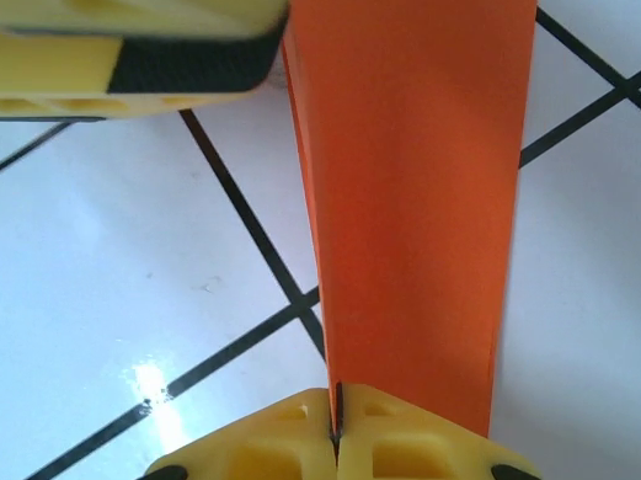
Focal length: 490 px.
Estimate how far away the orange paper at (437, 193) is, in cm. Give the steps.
Real span ≈ 5.4 cm
Endpoints: (305, 178), (514, 202)
Apparent span = sqrt((514 - 305)^2 + (202 - 178)^2) = 210 px
Depth = focal length * real span / apparent span = 490 * 5.4 / 210 = 12.6 cm
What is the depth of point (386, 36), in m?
0.140
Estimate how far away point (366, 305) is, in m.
0.117
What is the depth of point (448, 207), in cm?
12.2
